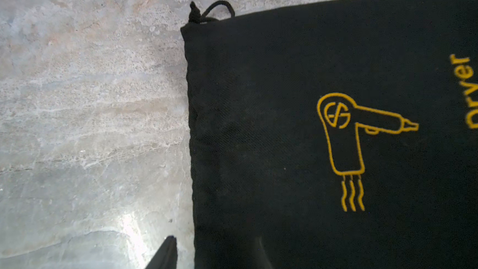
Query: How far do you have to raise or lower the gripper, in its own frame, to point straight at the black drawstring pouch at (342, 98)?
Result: Up: 5.7 centimetres
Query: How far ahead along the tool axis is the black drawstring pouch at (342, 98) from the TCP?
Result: About 5.9 centimetres
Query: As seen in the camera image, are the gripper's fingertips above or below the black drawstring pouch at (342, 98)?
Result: Below
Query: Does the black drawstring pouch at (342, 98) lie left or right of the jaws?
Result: Right
